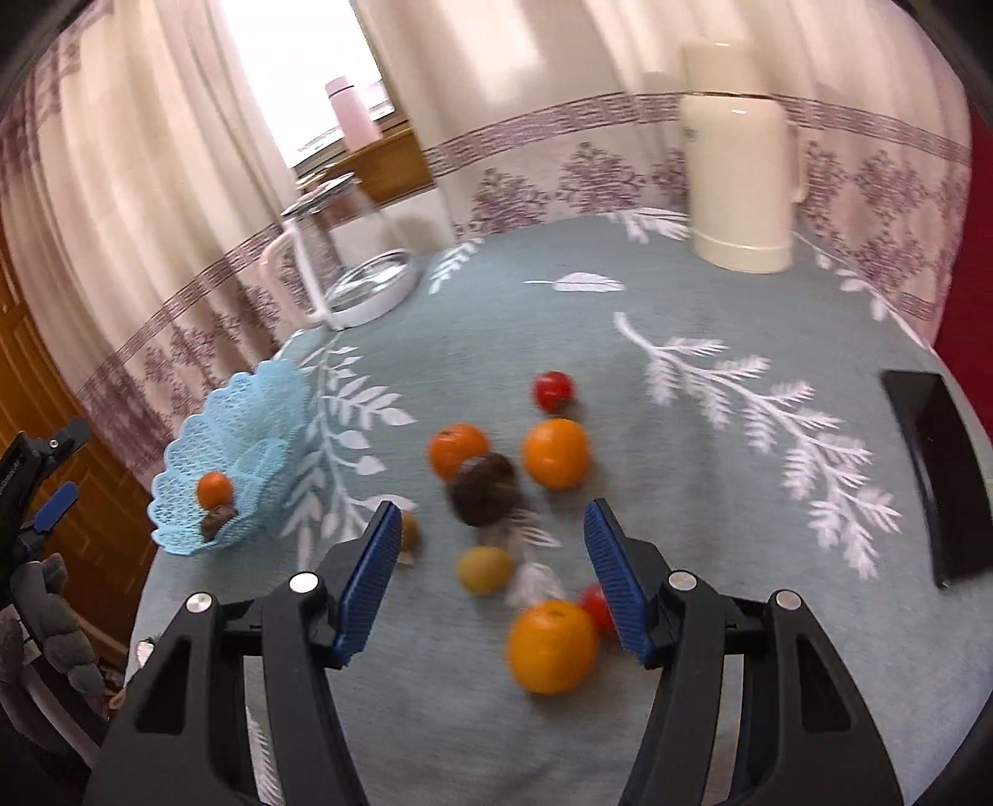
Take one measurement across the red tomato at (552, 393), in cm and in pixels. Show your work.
Actual span ≈ 2.8 cm
Edge pixels: (532, 393), (574, 393)
Apparent span = 574 − 532 = 42 px
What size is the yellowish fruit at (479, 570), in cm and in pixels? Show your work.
Actual span ≈ 2.9 cm
Edge pixels: (455, 570), (514, 570)
Apparent span = 514 − 455 = 59 px
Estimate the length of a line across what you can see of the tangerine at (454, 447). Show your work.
Actual span ≈ 3.8 cm
Edge pixels: (430, 467), (478, 429)
Apparent span = √((478 − 430)² + (467 − 429)²) = 61 px
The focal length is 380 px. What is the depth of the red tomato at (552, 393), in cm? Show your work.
Depth = focal length × actual span ÷ apparent span = 380 × 2.8 ÷ 42 = 25.3 cm
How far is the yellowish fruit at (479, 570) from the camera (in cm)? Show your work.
Depth = focal length × actual span ÷ apparent span = 380 × 2.9 ÷ 59 = 18.7 cm
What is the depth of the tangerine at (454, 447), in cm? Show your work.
Depth = focal length × actual span ÷ apparent span = 380 × 3.8 ÷ 61 = 23.7 cm
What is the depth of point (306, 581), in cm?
7.1
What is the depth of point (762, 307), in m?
0.264
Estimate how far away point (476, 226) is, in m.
0.555
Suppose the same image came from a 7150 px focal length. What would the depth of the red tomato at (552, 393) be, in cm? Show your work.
Depth = focal length × actual span ÷ apparent span = 7150 × 2.8 ÷ 42 = 476.7 cm
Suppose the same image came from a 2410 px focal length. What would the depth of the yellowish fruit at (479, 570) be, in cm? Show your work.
Depth = focal length × actual span ÷ apparent span = 2410 × 2.9 ÷ 59 = 118.5 cm
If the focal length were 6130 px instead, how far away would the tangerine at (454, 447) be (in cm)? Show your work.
Depth = focal length × actual span ÷ apparent span = 6130 × 3.8 ÷ 61 = 381.9 cm
